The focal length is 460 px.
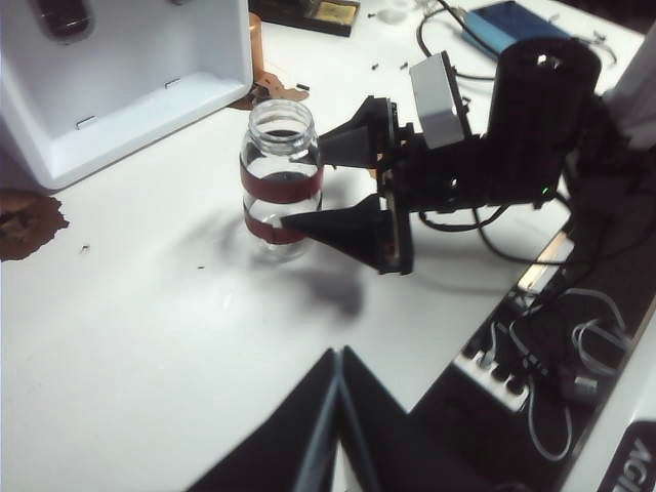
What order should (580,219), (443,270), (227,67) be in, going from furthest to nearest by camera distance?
(227,67), (443,270), (580,219)

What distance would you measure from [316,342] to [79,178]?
278 mm

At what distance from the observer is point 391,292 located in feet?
1.315

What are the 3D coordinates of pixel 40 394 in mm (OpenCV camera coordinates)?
(-206, 102, 324)

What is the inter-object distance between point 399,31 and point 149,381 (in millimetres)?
574

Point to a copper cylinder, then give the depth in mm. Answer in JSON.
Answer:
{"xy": [254, 42], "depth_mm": 538}

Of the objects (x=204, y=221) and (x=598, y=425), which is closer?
(x=598, y=425)

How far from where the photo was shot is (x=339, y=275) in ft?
1.332

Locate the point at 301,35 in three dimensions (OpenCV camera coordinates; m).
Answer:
(-0.048, -0.293, 0.643)

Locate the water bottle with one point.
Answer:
[279,123]

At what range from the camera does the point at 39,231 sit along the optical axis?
0.408 metres

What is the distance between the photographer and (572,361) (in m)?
1.355

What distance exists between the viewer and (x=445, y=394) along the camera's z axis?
1254mm

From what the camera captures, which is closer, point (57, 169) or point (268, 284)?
point (268, 284)

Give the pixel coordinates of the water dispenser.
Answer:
(124, 72)

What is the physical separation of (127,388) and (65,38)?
26.8cm

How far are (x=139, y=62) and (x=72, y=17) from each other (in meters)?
0.119

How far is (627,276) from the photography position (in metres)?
1.581

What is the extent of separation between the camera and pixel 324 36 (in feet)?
2.119

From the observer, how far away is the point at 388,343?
37.1 centimetres
